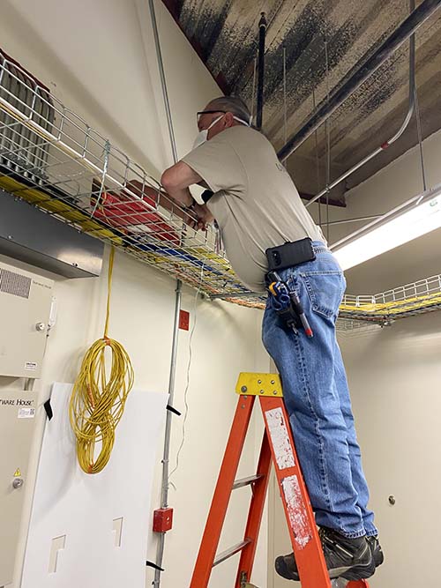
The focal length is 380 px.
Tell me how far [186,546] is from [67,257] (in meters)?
1.59

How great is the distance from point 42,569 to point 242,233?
4.21ft

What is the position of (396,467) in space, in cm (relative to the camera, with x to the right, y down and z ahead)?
(111, 109, 240)

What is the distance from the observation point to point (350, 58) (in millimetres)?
2363

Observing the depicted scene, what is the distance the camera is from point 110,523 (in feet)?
5.01

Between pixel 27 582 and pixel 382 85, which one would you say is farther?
pixel 382 85

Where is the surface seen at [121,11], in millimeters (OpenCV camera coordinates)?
(-479, -1362, 1843)

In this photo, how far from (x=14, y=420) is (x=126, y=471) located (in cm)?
61

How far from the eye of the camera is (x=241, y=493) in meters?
2.42

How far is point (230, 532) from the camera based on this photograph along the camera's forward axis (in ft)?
7.50

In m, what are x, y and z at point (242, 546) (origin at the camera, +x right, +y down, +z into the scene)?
(0.08, 0.92, 1.39)

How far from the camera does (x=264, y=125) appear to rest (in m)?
2.98

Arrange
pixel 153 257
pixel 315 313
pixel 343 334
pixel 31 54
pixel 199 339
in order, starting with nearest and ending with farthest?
pixel 315 313 → pixel 31 54 → pixel 153 257 → pixel 199 339 → pixel 343 334

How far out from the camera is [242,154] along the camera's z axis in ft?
4.10

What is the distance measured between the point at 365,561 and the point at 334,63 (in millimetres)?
2602

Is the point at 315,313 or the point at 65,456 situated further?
the point at 65,456

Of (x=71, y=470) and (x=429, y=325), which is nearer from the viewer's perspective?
(x=71, y=470)

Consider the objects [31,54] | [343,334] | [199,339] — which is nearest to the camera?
[31,54]

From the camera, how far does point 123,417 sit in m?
1.63

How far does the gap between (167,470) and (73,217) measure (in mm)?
1257

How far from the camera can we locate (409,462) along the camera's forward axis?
7.68 feet

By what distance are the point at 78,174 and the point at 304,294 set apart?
2.70 feet

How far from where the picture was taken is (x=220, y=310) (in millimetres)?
2494
